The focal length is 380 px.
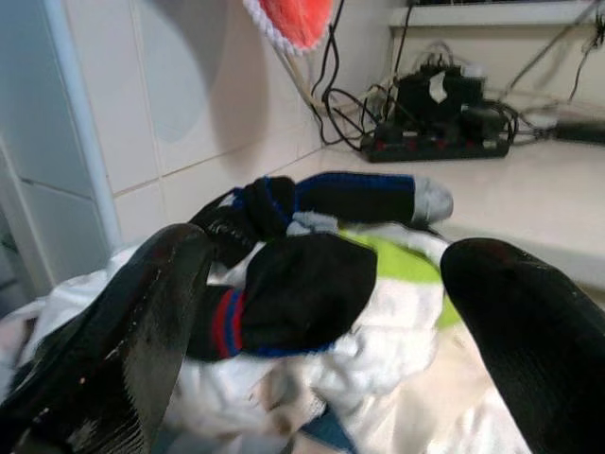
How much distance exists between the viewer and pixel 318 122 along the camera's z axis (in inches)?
25.25

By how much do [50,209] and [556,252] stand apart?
517 millimetres

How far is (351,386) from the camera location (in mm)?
206

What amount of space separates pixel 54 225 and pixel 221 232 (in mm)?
220

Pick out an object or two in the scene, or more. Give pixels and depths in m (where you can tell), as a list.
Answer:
- white tabletop [530, 200]
- black power strip [439, 143]: 0.659 m

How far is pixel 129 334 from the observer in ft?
0.198

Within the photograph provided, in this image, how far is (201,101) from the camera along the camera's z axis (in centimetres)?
41.2

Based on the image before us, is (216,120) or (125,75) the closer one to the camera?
(125,75)

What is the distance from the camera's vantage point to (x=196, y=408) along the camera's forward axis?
0.210 m

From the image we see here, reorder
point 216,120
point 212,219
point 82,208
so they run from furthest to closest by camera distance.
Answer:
point 216,120 → point 82,208 → point 212,219

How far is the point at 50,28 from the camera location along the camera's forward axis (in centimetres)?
28.1

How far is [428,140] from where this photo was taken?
663 mm

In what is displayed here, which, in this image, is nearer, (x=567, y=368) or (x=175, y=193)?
(x=567, y=368)

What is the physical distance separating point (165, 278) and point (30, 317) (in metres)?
0.282

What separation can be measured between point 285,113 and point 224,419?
433 millimetres

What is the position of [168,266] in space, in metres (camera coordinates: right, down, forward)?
(-0.026, 0.009, 0.076)

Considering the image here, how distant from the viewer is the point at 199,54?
39.4 centimetres

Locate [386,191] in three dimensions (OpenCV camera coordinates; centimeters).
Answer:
(6.3, -2.1, 27.7)
